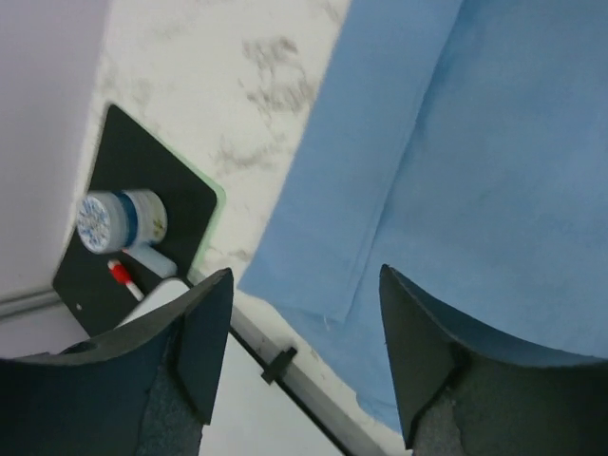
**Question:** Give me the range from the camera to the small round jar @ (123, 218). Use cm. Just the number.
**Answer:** 38.4

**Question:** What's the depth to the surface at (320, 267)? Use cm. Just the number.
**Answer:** 33.0

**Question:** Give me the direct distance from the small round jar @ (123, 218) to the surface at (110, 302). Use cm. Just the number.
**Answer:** 17.4

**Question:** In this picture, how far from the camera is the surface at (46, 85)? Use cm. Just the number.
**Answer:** 43.4

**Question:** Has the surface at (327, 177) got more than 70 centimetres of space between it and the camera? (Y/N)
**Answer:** N

